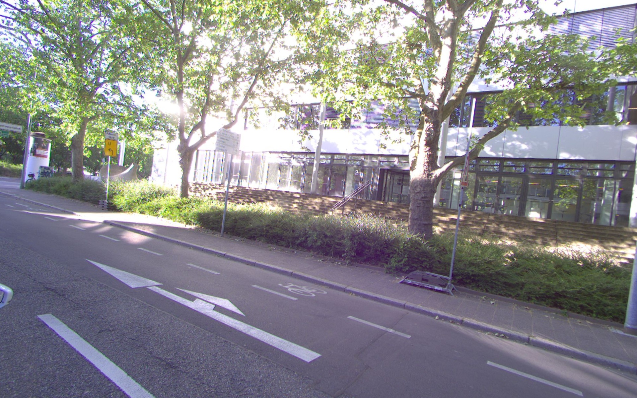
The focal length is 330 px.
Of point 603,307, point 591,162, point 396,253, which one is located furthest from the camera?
point 591,162

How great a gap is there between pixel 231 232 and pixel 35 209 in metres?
8.86

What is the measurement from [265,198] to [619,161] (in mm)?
18793

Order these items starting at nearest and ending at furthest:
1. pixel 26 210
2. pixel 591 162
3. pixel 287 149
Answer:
pixel 26 210 → pixel 591 162 → pixel 287 149

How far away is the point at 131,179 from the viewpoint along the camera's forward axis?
1820 centimetres

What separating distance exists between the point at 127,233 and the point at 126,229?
38.7 inches

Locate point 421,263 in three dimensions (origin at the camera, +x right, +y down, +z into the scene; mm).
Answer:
(2485, 1295, 7989)

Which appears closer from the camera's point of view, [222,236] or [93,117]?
[222,236]

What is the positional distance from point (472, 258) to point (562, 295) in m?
1.80

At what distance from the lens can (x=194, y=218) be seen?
12.5m

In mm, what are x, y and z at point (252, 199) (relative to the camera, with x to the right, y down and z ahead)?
(-4248, -505, 20647)

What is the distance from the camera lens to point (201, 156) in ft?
109

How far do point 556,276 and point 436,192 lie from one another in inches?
125

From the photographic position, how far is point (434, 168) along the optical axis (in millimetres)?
8693

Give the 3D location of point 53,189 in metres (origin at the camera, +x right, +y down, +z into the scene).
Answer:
(-15.52, -1.01, 19.07)

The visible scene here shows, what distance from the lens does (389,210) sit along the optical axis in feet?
54.6

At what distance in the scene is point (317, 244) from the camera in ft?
30.1

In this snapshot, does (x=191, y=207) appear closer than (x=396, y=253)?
No

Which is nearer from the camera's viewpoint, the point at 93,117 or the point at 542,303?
the point at 542,303

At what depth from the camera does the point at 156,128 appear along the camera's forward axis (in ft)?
46.2

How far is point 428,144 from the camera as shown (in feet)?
28.1

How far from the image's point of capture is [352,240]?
358 inches

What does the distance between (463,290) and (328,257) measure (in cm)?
360
